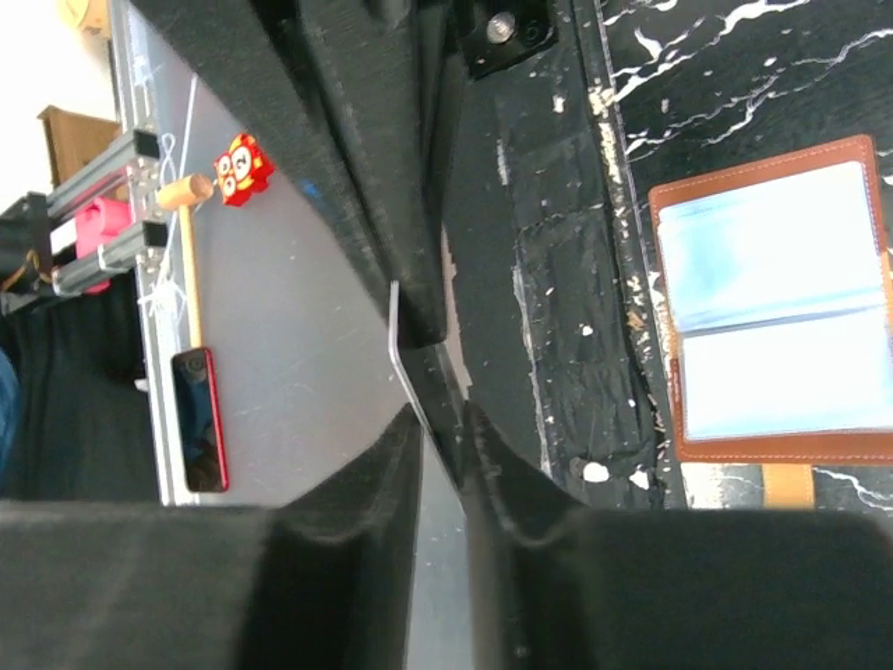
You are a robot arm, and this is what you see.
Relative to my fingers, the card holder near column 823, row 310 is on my right.
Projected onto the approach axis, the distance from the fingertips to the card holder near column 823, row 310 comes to 0.104 m.
